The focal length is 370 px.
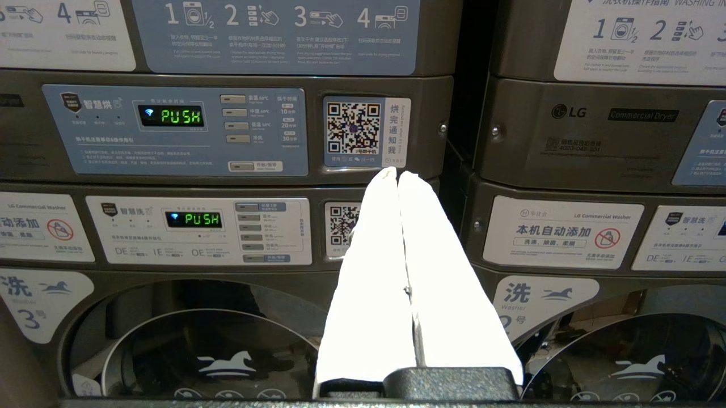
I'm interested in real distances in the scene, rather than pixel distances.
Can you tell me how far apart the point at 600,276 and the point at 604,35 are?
33.2 cm

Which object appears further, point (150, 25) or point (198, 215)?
point (198, 215)

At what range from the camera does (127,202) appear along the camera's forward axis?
1.546ft

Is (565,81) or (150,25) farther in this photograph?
(565,81)

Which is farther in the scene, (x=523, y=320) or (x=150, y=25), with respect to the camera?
(x=523, y=320)

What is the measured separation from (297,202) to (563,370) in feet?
1.812

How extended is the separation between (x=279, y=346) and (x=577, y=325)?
48.8cm

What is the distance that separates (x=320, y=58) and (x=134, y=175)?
0.268 meters

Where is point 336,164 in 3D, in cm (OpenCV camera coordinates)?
(-3.4, -5.3, 45.8)

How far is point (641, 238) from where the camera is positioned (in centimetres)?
50.8

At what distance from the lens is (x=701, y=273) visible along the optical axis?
21.13 inches

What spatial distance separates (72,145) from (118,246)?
14.3 centimetres

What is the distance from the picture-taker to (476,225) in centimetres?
52.9

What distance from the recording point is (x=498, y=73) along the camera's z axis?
0.439 metres

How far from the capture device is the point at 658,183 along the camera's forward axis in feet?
1.530

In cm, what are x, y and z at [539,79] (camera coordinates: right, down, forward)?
(19.6, -14.3, 41.6)

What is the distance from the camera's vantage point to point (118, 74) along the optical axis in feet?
1.298

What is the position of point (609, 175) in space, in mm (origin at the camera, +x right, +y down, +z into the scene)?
(306, -40, 463)

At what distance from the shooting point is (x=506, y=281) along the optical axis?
549mm

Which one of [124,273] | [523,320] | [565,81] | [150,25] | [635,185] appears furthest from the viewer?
[523,320]

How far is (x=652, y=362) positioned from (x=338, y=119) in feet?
2.274

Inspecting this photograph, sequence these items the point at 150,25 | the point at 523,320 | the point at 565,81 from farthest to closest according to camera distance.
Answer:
the point at 523,320 → the point at 565,81 → the point at 150,25

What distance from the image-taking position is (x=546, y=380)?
25.95 inches
